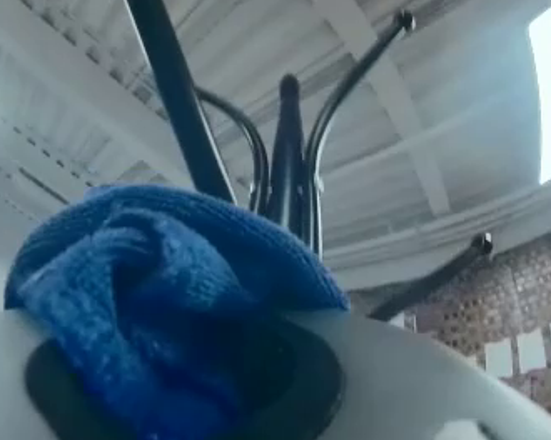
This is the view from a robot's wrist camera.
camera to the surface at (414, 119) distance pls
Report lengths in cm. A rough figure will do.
Around 146 centimetres.

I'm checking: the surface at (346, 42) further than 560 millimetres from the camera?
Yes

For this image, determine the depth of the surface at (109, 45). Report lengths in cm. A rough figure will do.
Around 127 centimetres.

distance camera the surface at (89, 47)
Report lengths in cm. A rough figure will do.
126 centimetres.

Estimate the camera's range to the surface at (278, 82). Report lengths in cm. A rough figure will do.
About 156 centimetres.

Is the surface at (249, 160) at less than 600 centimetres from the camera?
Yes

